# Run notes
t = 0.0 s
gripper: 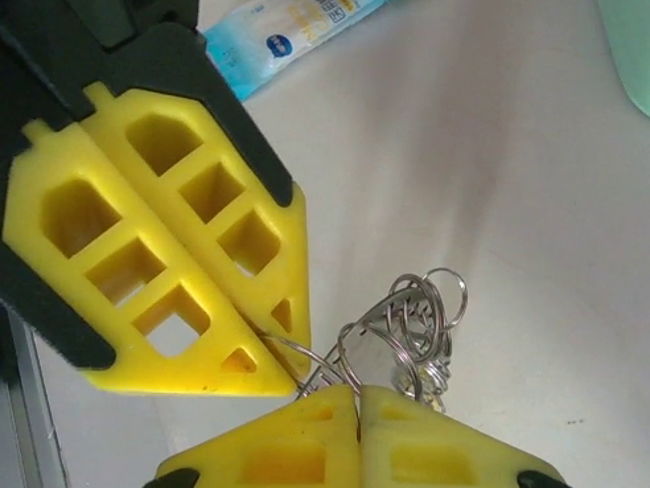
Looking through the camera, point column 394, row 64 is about thirty-five centimetres away.
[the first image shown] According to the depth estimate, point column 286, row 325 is ten centimetres from the camera.
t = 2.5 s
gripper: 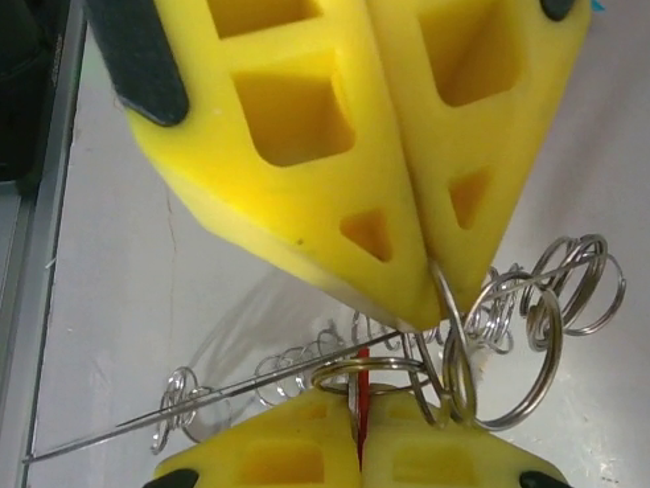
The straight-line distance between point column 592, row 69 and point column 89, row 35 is thirty-four centimetres.
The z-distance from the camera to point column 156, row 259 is twenty-six centimetres.
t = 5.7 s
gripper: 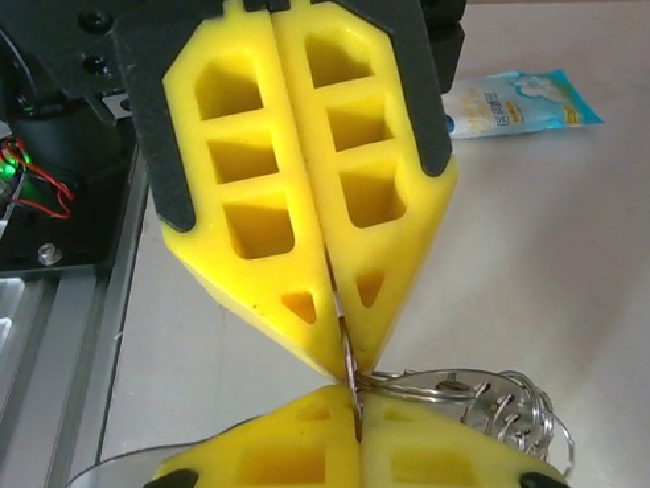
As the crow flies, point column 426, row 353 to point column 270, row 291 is twenty-two centimetres.
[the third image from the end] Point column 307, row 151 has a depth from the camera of thirty-four centimetres.
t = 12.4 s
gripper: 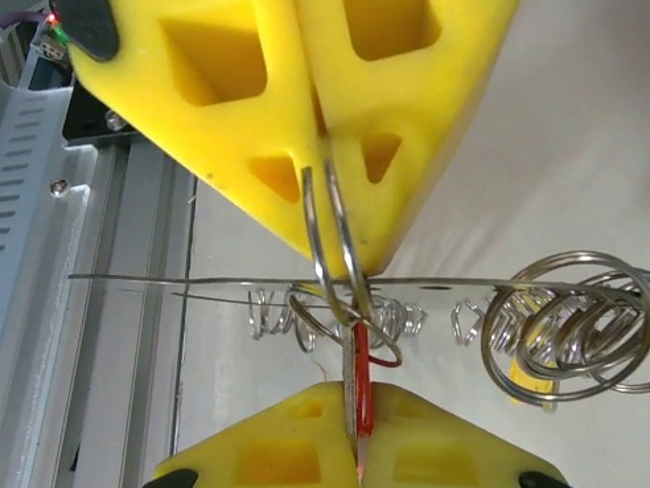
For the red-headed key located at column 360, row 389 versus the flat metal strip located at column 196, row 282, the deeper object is the flat metal strip.
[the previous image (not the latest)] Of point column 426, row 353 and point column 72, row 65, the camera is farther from point column 426, row 353.
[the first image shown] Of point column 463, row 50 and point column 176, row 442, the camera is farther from point column 463, row 50.
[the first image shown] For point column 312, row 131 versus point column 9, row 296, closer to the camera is point column 9, row 296.
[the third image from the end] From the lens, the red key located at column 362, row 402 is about eight centimetres away.
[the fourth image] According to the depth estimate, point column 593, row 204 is twenty-five centimetres from the camera.
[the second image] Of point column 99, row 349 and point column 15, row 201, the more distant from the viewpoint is point column 15, row 201.
